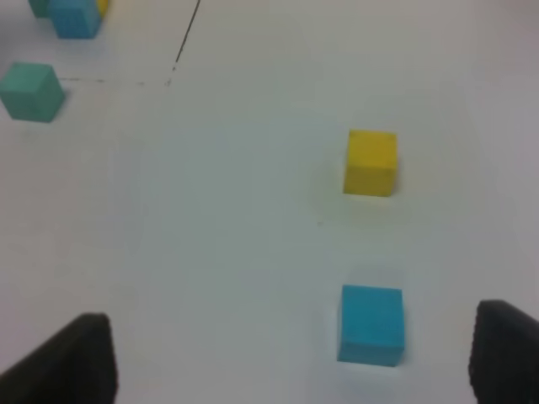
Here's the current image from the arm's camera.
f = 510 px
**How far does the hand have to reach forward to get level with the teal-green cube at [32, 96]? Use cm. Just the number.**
37.1

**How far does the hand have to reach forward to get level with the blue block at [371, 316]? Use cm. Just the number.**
17.6

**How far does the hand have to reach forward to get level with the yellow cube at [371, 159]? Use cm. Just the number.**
29.4

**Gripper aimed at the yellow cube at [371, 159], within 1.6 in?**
no

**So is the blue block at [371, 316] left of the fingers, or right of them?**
right

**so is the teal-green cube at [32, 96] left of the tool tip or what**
yes

